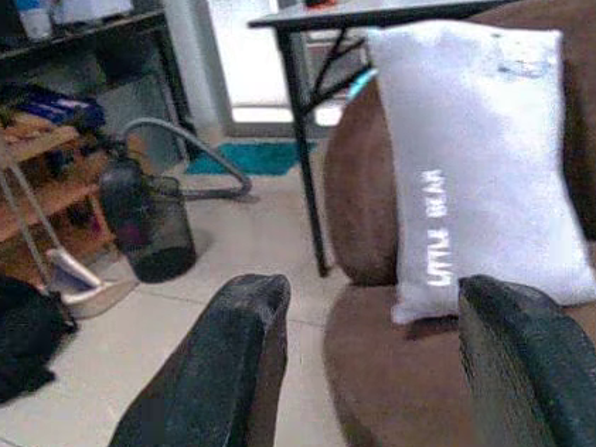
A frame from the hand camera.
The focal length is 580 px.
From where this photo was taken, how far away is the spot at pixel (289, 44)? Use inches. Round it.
The camera is 52in from the spot at pixel (289, 44).
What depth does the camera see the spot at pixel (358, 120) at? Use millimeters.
Roughly 849mm.
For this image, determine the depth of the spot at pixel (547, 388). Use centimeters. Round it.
Estimated at 6cm.
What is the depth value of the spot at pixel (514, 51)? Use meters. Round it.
It's 0.75m away.
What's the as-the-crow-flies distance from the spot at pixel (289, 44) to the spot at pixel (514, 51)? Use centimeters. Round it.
It comes to 67cm.
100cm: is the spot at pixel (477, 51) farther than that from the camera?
no
